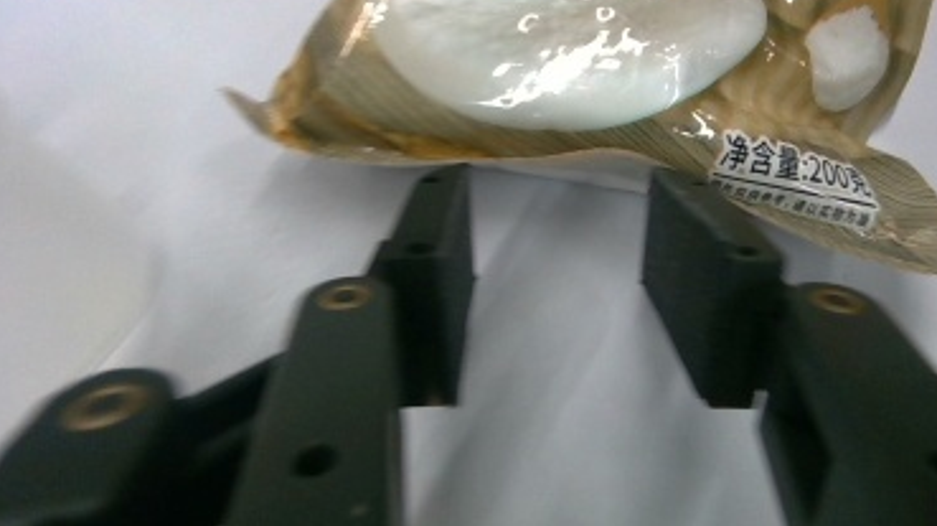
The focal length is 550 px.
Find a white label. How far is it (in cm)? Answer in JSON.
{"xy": [798, 179], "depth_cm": 10.5}
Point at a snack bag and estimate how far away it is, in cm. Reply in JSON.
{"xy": [595, 62], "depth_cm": 10.9}
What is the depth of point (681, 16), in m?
0.11
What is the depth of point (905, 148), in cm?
13.6
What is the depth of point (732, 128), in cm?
10.6
